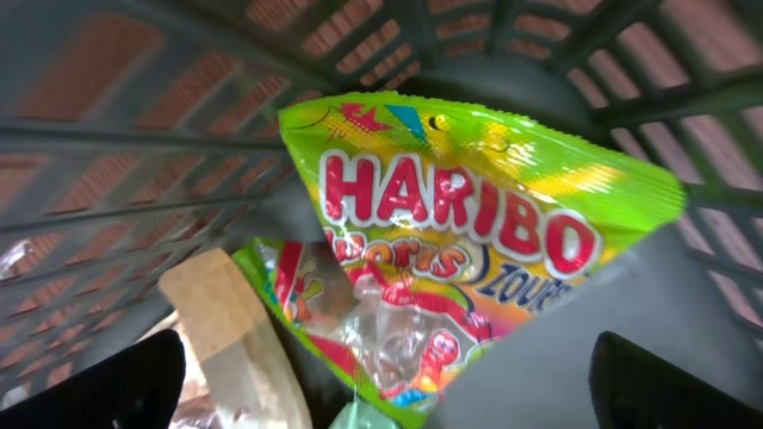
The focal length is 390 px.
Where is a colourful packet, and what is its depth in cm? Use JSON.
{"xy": [478, 207], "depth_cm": 13.2}
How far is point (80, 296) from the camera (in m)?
0.165
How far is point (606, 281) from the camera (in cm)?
18.7
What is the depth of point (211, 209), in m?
0.165
